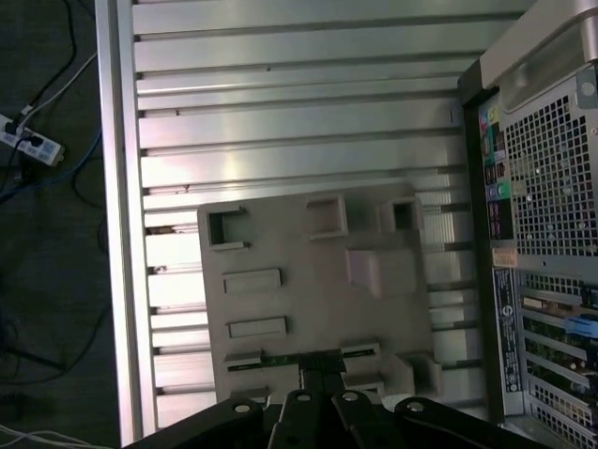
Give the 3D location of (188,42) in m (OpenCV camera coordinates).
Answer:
(-0.113, -0.186, 0.380)

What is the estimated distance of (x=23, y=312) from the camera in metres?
1.164

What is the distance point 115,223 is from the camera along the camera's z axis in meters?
0.369

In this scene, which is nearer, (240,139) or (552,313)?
(552,313)

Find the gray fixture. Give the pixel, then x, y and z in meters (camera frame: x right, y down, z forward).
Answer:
(308, 291), at (0.009, 0.066, 0.363)

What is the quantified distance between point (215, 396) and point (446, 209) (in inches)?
11.79

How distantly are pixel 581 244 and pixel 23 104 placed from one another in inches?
58.92

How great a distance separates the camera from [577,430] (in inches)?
11.34

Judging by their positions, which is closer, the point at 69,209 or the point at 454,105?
the point at 454,105

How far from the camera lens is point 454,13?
15.25 inches

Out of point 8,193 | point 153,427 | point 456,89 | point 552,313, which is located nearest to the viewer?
point 552,313

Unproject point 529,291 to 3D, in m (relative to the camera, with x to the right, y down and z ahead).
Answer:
(0.209, 0.061, 0.332)

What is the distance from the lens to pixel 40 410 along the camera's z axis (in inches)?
45.59

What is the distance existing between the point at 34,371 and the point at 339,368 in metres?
1.389

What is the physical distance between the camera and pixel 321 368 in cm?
14.7

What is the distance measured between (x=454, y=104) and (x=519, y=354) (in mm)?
256

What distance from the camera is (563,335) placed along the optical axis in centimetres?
29.4

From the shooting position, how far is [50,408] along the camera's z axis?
1159mm
